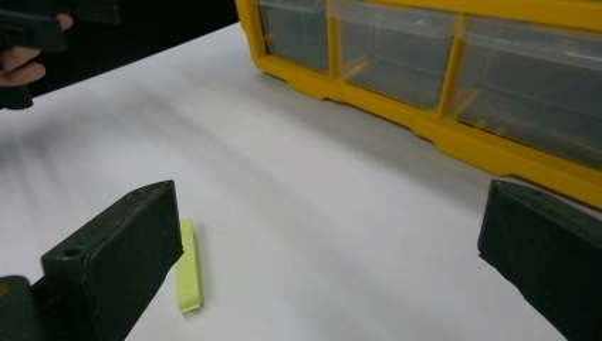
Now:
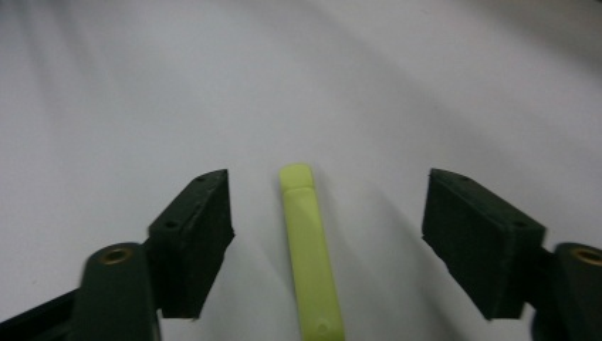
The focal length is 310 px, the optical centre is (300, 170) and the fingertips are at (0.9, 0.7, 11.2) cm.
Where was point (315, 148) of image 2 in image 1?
[199, 213]
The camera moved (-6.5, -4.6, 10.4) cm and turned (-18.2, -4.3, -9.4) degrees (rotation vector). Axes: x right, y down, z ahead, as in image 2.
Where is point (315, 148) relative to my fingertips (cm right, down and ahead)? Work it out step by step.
Match in image 1: (199, 213)
Lens distortion: small
Corrected for the turn = (199, 213) rotated by (18.2, 4.3, 9.4) degrees = (225, 99)
Parallax in x = 225 - 315 = -90 px
Pixels from centre = 225 - 300 = -75 px
Depth = (focal length * move right - pixels from centre * move ahead) / parallax = (310 * (-6.5) - (-75) * 10.4) / (-90) = (-2015 - (-780)) / (-90) = -1235 / (-90) = 13.7 cm
Right of the camera = (x - centre x) * depth / focal length = (315 - 300) * 13.7 / 310 = 0.7 cm
Down from the camera = (y - centre y) * depth / focal length = (148 - 170) * 13.7 / 310 = -1.0 cm
Offset = (right, down, depth) - fingertips = (0.7, -1.0, 13.7) - (0.9, 0.7, 11.2) = (-0.2, -1.7, 2.5) cm
Between the fingers? no
